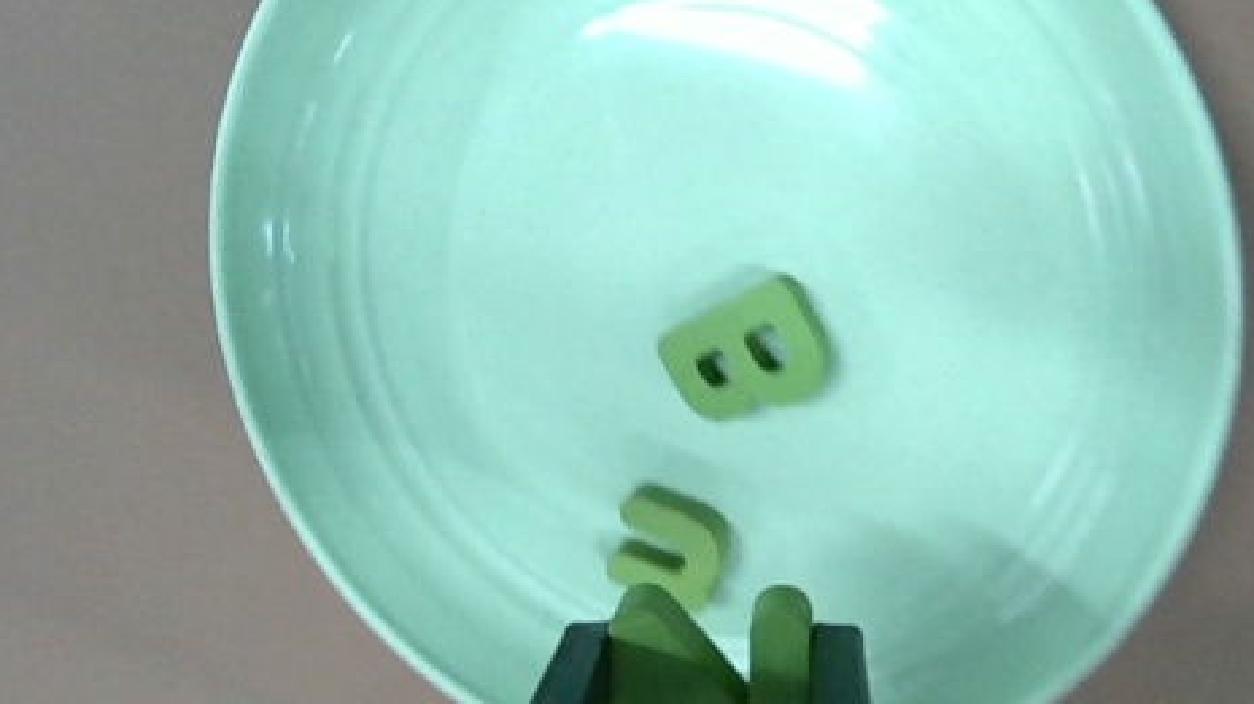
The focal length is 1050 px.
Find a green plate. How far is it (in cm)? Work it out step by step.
Position in the image: (672, 25)
Endpoints: (215, 207), (1235, 265)
Apparent size = √((1235 - 215)² + (265 - 207)²) = 1022 px
Physical size ≈ 19.4 cm
Distance from the camera = focal length · physical size / apparent size = 1050 · 19.4 / 1022 = 19.9 cm
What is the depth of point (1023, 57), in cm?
18.4
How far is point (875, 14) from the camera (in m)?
0.19
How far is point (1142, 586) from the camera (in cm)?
18.2
